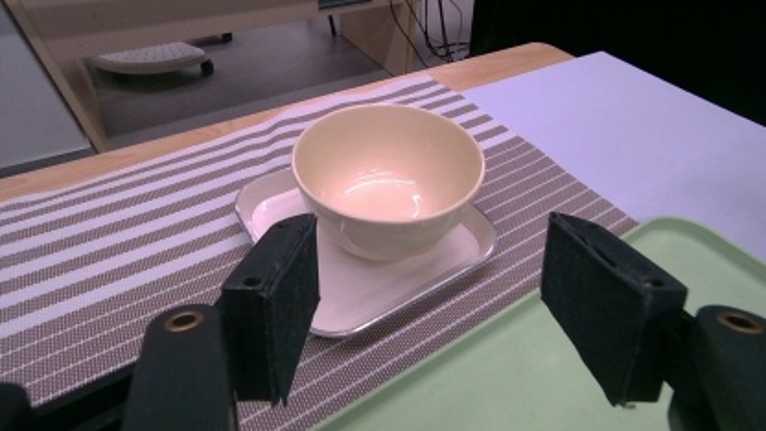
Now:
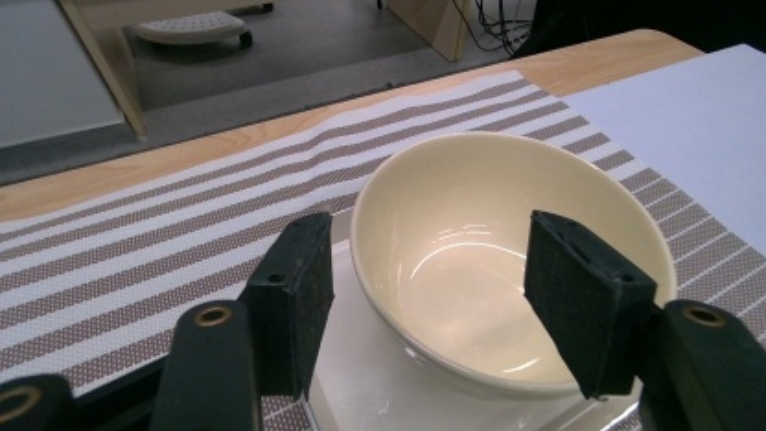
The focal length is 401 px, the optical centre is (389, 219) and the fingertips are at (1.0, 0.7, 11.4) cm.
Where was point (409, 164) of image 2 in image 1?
[330, 126]
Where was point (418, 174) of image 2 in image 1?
[337, 132]
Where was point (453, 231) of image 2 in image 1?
[367, 173]
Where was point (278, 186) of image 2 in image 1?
[244, 159]
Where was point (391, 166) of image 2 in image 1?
[316, 127]
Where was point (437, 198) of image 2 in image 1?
[352, 149]
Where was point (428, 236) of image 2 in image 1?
[349, 176]
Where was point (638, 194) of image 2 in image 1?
[508, 152]
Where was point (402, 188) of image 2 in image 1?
[326, 142]
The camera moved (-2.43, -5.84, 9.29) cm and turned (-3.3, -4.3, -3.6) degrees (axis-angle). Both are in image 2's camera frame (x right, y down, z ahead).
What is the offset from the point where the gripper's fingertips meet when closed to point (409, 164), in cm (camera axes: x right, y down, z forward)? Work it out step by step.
Match in image 1: (330, 126)
Lens distortion: small
With the camera's turn undone = (330, 126) rotated by (3.3, 4.3, 3.6) degrees = (366, 100)
Shift in y = 100 - 164 = -64 px
Pixels from centre = 100 - 219 = -119 px
Depth = (focal length × move down - pixels from centre × move ahead) / shift = (401 × (-5.84) - (-119) × 9.29) / (-64) = (-2341.84 - (-1105.51)) / (-64) = -1236.33 / (-64) = 19.3 cm
Right of the camera = (x - centre x) × depth / focal length = (409 - 389) × 19.3 / 401 = 1.0 cm
Down from the camera = (y - centre y) × depth / focal length = (164 - 219) × 19.3 / 401 = -2.6 cm
From the fingertips = (right, down, depth) - fingertips = (1.0, -2.6, 19.3) - (1.0, 0.7, 11.4) = (0.0, -3.3, 7.9) cm
Would the fingertips close on that exact spot? no
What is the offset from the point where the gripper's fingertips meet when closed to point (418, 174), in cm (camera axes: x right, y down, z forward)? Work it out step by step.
Match in image 1: (337, 132)
Lens distortion: small
With the camera's turn undone = (337, 132) rotated by (3.3, 4.3, 3.6) degrees = (373, 106)
Shift in y = 106 - 174 = -68 px
Pixels from centre = 106 - 219 = -113 px
Depth = (focal length × move down - pixels from centre × move ahead) / shift = (401 × (-5.84) - (-113) × 9.29) / (-68) = (-2341.84 - (-1049.77)) / (-68) = -1292.07 / (-68) = 19.0 cm
Right of the camera = (x - centre x) × depth / focal length = (418 - 389) × 19.0 / 401 = 1.4 cm
Down from the camera = (y - centre y) × depth / focal length = (174 - 219) × 19.0 / 401 = -2.1 cm
From the fingertips = (right, down, depth) - fingertips = (1.4, -2.1, 19.0) - (1.0, 0.7, 11.4) = (0.4, -2.8, 7.6) cm
Would the fingertips close on that exact spot? no
